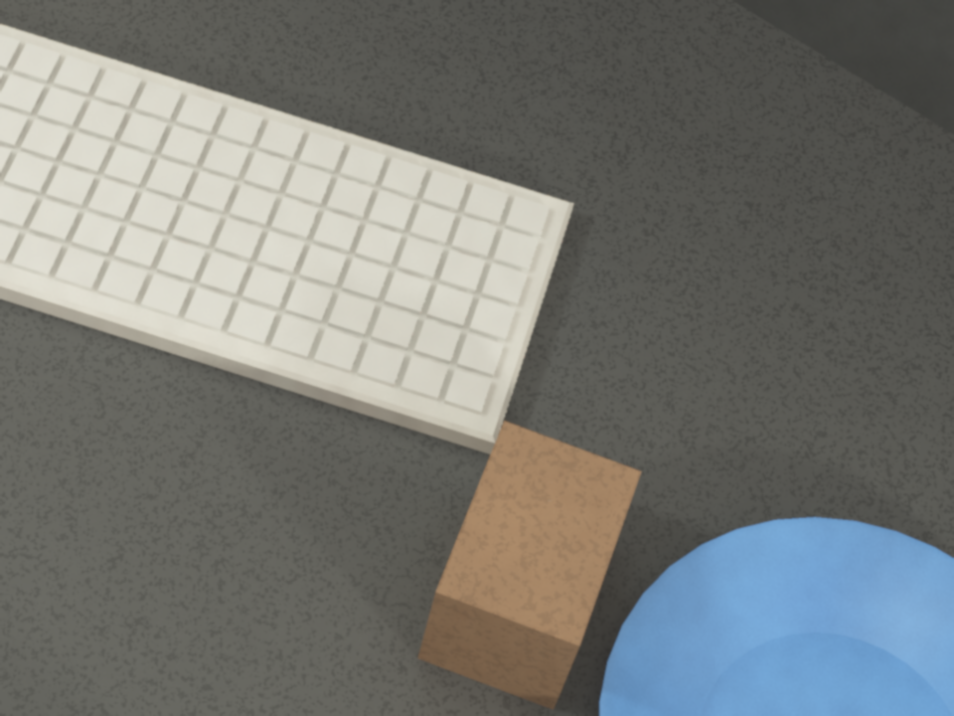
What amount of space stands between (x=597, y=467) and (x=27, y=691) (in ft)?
0.773

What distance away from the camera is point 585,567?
85.7cm

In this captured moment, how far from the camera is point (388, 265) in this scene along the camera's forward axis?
0.974 m

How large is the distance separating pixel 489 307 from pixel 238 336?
0.354 feet

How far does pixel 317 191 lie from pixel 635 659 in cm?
25.2

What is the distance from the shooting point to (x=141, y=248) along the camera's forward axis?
0.959 meters

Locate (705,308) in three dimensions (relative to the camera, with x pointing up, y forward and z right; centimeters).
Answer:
(2.2, 100.2, 10.1)

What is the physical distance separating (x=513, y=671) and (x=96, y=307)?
0.234 metres

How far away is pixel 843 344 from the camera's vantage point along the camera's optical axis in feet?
3.288

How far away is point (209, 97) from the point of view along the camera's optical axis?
1.009 metres

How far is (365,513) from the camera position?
92.7cm

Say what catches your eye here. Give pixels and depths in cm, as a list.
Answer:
- keyboard [267,242]: 96.9 cm

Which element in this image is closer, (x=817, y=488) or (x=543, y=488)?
(x=543, y=488)

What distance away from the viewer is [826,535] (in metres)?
0.925

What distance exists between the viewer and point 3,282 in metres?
0.946

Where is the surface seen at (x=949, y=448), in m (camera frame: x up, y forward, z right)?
(-0.039, 0.981, 0.205)

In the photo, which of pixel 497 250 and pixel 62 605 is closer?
pixel 62 605
